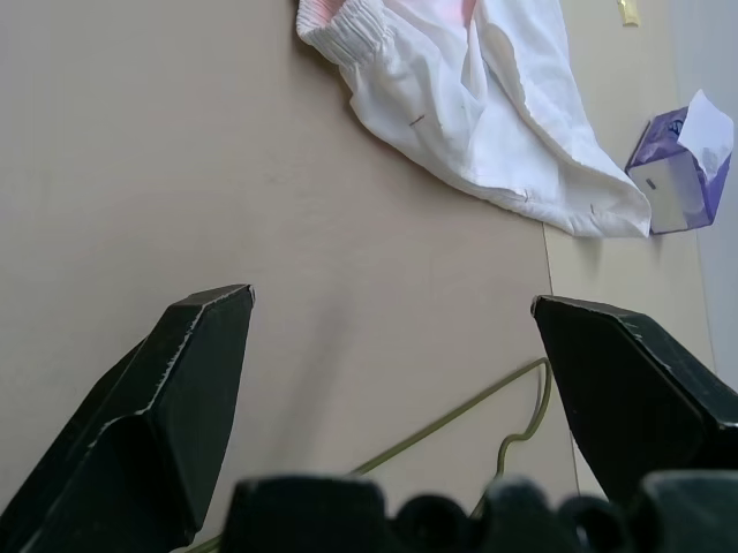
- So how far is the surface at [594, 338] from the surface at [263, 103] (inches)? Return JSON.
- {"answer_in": 6.9}
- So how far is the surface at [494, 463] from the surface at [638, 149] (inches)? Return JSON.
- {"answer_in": 15.5}
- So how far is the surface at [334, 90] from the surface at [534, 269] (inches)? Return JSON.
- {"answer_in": 7.9}
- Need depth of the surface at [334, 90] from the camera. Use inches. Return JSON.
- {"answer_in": 9.0}
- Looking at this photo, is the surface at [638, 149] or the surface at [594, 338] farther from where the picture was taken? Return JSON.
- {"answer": "surface at [638, 149]"}
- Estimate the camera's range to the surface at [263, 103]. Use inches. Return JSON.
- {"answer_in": 8.0}
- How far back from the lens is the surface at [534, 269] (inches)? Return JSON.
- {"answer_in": 13.3}
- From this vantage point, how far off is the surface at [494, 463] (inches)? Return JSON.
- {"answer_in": 11.0}
